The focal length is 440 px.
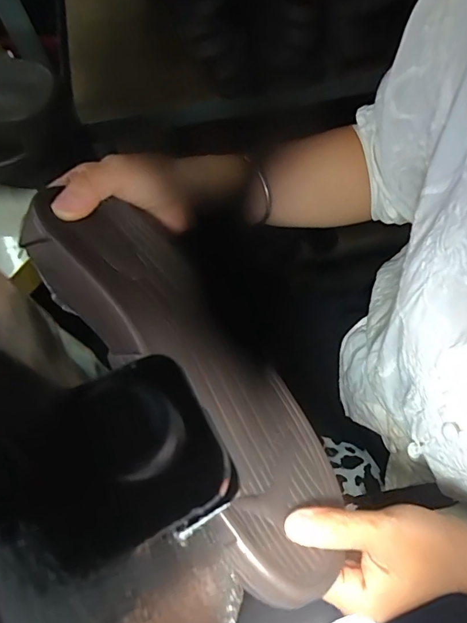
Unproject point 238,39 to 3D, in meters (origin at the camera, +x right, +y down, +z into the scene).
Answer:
(0.010, -0.358, 0.634)

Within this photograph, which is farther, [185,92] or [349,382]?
[185,92]

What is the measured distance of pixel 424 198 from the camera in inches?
11.53

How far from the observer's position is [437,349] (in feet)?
0.869

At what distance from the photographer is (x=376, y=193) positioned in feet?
1.369

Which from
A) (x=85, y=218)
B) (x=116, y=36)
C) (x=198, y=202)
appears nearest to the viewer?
(x=85, y=218)

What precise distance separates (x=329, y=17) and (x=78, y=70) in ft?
1.321

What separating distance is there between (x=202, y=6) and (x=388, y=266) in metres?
0.420

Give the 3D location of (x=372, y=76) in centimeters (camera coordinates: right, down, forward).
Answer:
(20.8, -34.2, 68.4)

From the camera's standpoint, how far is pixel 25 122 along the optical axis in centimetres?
43.3

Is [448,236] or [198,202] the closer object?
[448,236]

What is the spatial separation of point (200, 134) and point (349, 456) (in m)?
0.523

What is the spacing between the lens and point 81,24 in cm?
75.7

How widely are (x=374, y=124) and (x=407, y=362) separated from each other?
215 mm

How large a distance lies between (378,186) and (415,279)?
156mm

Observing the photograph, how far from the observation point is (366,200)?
45.2 centimetres

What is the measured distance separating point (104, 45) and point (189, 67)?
8.22 inches

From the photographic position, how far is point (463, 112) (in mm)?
255

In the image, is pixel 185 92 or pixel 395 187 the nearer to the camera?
pixel 395 187

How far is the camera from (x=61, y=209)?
29.1cm

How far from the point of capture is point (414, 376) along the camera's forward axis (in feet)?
0.957

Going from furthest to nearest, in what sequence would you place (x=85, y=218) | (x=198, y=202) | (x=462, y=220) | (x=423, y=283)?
(x=198, y=202), (x=85, y=218), (x=423, y=283), (x=462, y=220)

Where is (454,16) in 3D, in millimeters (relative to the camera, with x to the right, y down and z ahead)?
(121, -158, 252)
